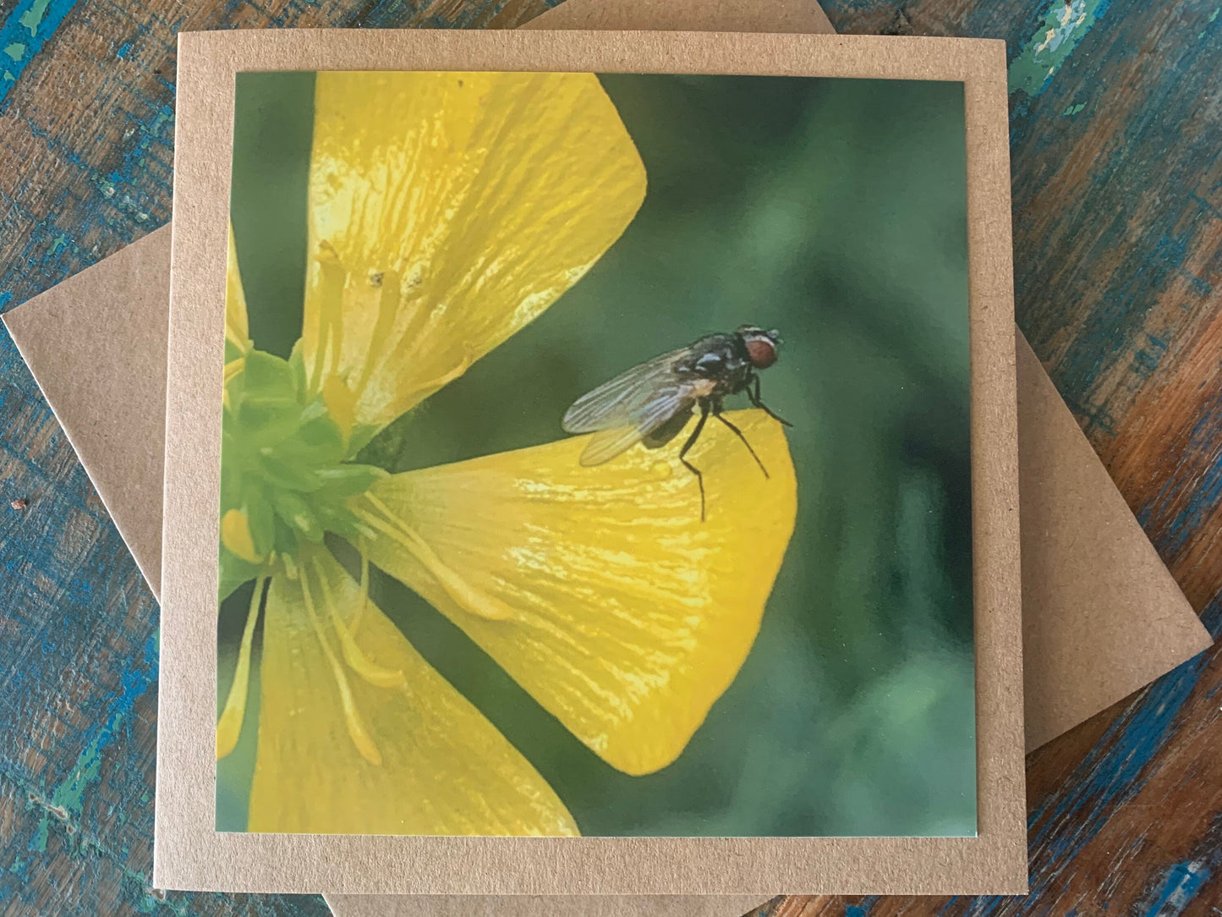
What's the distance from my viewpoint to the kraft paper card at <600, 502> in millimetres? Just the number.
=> 172
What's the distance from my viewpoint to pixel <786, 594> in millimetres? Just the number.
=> 172
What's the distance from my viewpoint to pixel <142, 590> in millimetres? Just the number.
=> 187
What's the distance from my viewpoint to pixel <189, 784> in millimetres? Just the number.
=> 173
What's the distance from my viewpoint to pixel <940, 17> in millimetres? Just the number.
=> 187
